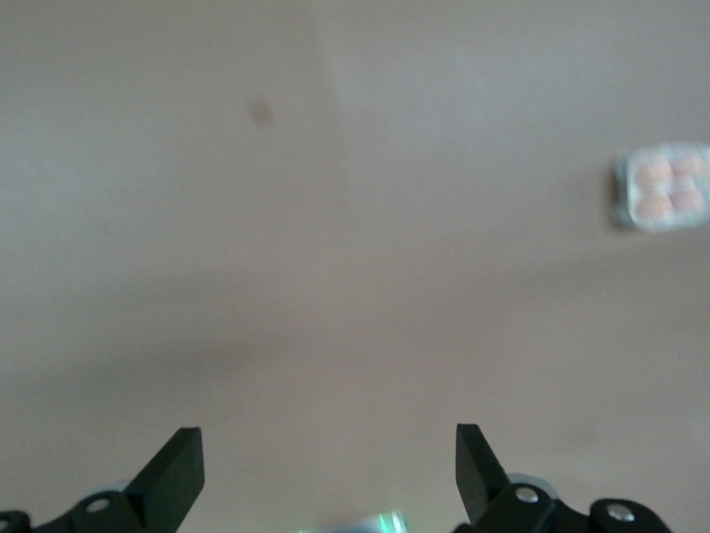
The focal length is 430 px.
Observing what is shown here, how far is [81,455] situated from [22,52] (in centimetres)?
53.5

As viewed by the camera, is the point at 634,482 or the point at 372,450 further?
the point at 634,482

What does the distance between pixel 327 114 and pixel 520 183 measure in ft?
0.93

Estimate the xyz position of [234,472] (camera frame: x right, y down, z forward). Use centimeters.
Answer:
(-18.7, 30.3, 64.5)

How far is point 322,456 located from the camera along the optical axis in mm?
655

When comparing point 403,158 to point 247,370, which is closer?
point 403,158

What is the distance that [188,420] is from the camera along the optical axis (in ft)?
2.04

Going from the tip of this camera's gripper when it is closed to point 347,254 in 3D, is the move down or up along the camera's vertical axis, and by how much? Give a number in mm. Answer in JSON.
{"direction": "up", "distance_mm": 85}

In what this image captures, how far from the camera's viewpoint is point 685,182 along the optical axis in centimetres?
58.9

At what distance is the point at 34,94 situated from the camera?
0.52m

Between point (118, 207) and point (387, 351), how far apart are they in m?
0.41

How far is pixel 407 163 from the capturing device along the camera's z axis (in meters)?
0.58

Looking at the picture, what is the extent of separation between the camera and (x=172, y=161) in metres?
0.55

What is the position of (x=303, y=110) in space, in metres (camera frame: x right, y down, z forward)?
(-0.071, -0.207, 0.551)

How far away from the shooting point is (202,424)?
624mm

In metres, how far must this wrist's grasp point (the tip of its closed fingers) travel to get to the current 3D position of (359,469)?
0.56

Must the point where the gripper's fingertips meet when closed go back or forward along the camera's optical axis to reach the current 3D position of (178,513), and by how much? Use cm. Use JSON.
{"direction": "back", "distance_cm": 3.7}

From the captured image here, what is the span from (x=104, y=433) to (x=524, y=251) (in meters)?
0.66

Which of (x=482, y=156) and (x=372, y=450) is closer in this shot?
(x=482, y=156)

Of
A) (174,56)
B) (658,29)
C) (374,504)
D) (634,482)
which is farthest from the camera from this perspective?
(634,482)

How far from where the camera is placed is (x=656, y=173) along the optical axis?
56.6cm

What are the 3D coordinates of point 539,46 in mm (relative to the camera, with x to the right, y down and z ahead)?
(240, -298, 564)

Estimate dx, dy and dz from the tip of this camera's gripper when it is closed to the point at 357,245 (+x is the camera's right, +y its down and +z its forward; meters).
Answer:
(0.009, -0.097, 0.430)

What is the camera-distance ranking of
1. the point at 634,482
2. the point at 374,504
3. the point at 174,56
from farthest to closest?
1. the point at 634,482
2. the point at 374,504
3. the point at 174,56

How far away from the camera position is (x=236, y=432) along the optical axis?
0.63 m

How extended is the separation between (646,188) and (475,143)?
24.0 centimetres

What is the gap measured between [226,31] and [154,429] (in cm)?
54.7
